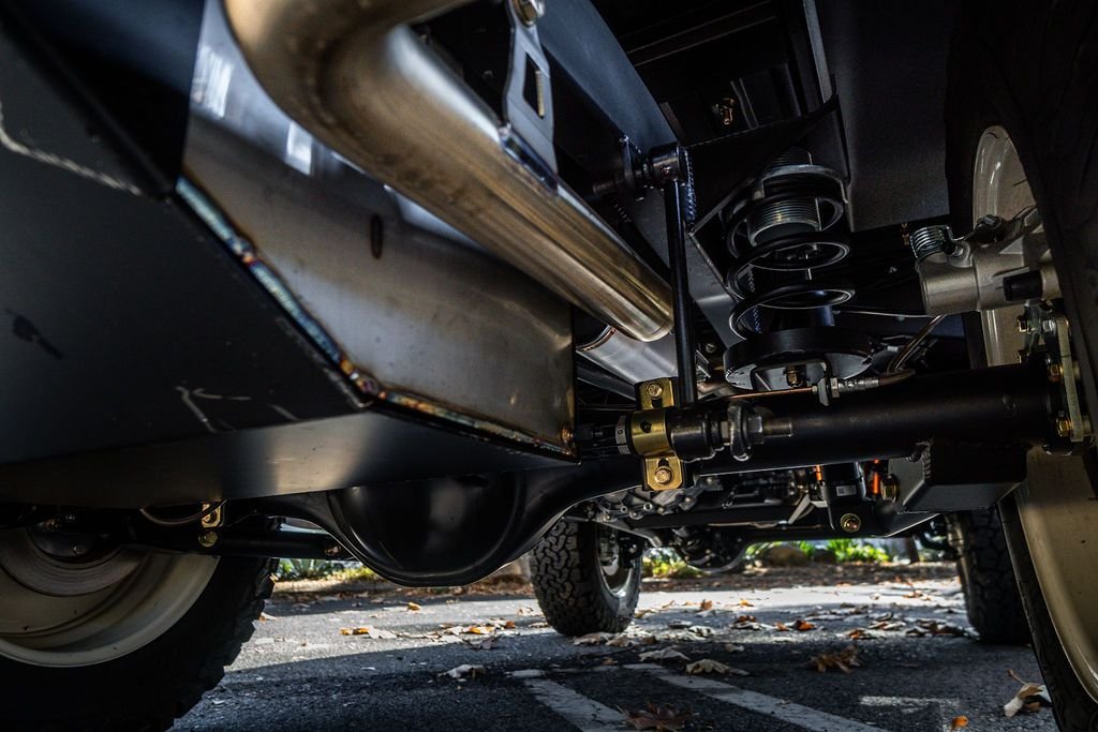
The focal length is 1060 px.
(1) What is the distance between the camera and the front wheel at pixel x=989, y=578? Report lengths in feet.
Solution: 12.6 feet
